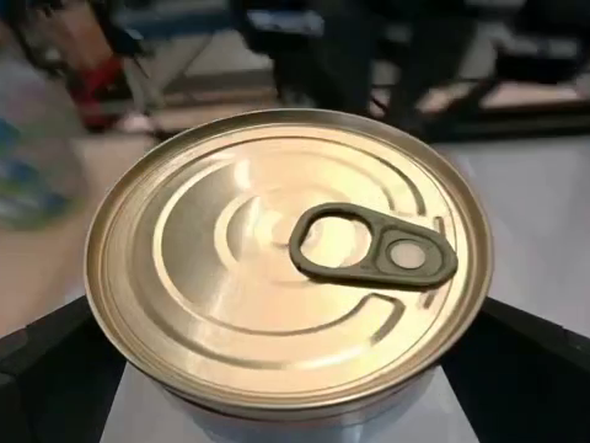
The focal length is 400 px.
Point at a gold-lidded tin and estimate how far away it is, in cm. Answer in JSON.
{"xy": [259, 339], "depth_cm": 7.3}
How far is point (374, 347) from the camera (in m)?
0.070
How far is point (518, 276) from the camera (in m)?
0.366
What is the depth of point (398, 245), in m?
0.081
